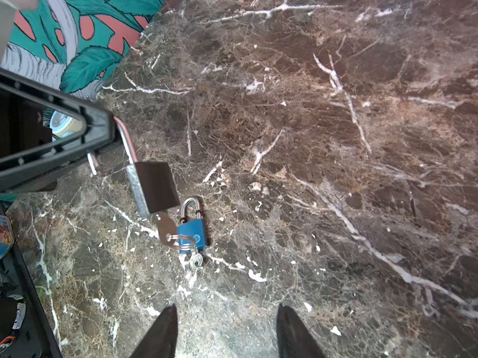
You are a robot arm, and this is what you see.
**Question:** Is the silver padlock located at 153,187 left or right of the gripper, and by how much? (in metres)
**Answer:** Roughly 0.037 m to the left.

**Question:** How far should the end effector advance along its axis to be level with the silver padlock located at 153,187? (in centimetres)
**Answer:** 4.7 cm ahead.

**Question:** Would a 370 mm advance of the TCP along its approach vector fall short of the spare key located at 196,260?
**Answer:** no

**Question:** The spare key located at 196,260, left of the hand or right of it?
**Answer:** That's left.

